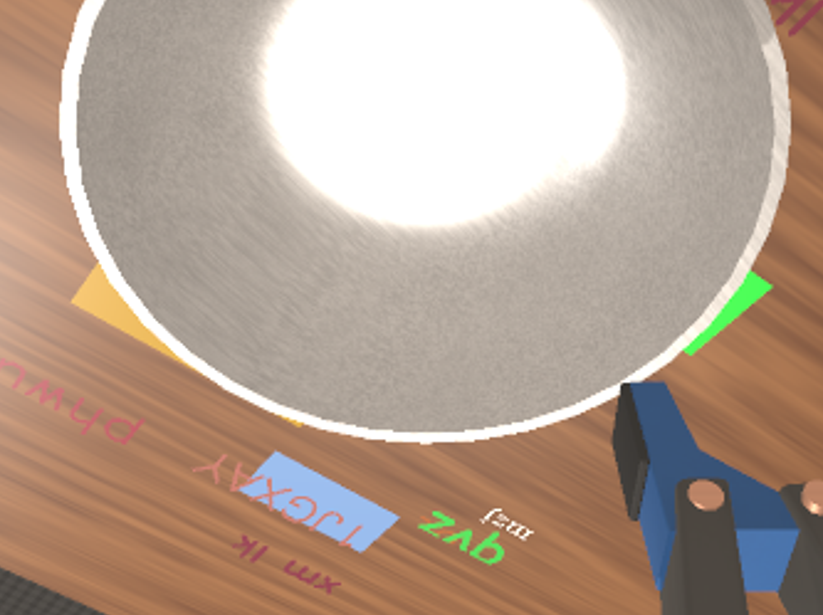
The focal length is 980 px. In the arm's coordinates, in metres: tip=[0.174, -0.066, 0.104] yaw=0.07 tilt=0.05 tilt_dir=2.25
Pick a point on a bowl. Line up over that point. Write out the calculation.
Bowl: pixel (426, 119)
Going straight down, the gripper lands at: (346, 139)
Error right in the image ≈ 0.019 m
Error up in the image ≈ 0.006 m
Image right, in the arm's axes = (cos(yaw), sin(yaw)) = (cos(0.07), sin(0.07)) = (0.998, 0.070)
Image up, in the arm's axes = (-sin(yaw), cos(yaw)) = (-0.070, 0.998)
Move = error right × image right + error up × image up = 0.019 × (0.998, 0.070) + 0.006 × (-0.070, 0.998) = (0.019, 0.007) m
Target = tip + move = (0.174, -0.066) + (0.019, 0.007) = (0.193, -0.059) m
Distance to move = √(0.019² + 0.007²) = 0.02025 m
Lined up before moving (within 0.02 m)? 0.02025 ≥ 0.02, so no
